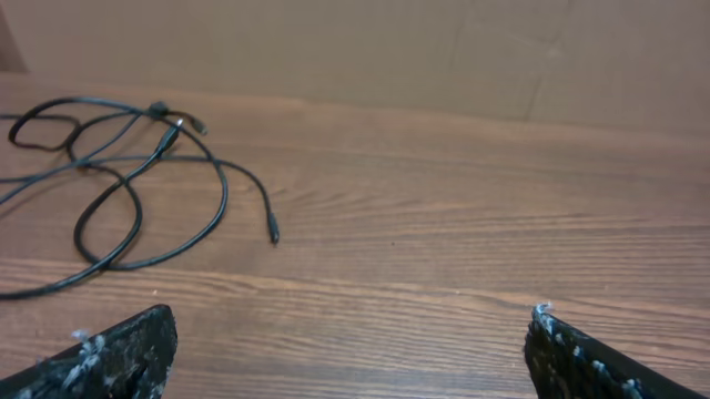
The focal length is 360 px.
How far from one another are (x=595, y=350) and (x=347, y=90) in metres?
0.55

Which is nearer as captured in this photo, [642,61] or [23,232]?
[23,232]

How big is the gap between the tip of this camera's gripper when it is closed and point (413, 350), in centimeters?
17.0

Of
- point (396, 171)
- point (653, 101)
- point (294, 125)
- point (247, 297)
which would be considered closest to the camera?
point (247, 297)

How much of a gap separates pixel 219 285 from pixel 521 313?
0.23 meters

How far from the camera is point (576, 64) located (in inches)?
21.49

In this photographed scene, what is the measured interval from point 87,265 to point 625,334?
16.45 inches

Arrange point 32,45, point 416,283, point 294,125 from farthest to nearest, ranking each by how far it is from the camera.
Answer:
point 32,45 → point 294,125 → point 416,283

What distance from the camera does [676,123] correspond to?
1.969 ft

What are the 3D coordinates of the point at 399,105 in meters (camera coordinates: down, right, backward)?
(-0.156, 0.072, -0.590)

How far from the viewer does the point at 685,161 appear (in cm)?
52.1

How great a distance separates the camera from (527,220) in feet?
1.23

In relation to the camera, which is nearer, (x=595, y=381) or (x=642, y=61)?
(x=595, y=381)

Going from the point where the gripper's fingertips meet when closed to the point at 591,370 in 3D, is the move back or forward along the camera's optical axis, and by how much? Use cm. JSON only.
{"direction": "back", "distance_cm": 2.6}

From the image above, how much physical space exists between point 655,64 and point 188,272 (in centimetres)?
69.5

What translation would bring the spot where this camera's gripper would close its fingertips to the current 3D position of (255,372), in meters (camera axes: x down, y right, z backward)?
(0.074, -0.062, -0.129)

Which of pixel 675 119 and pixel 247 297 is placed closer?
pixel 247 297

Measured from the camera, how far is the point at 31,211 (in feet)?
1.05

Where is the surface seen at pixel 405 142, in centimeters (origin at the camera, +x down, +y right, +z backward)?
(-8.0, 6.7, -49.1)

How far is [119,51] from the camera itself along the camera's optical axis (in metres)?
0.54

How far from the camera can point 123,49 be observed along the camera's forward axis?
0.54 meters

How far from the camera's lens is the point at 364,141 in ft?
1.59

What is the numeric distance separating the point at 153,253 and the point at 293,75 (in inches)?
14.40

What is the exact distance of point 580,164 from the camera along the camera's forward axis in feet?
1.59

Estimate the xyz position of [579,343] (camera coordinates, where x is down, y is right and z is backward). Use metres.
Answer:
(0.030, 0.046, -0.074)

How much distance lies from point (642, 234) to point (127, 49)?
28.30 inches

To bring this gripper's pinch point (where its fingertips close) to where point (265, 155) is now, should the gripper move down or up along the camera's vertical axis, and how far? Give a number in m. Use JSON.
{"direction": "up", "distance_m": 0.088}
